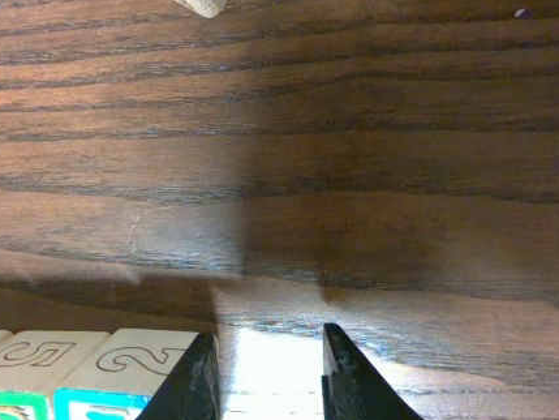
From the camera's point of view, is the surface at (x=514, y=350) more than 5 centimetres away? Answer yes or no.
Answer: yes
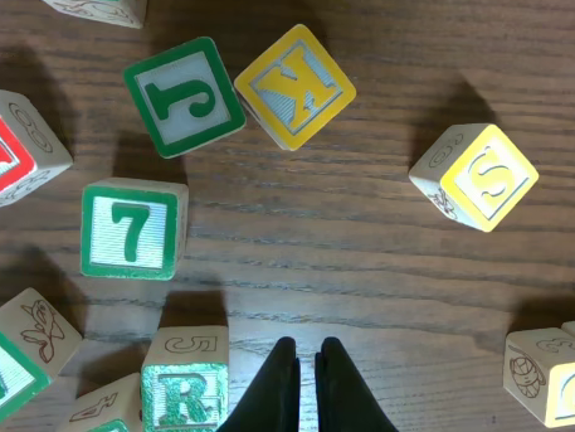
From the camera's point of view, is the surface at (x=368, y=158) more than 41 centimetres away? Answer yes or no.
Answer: no
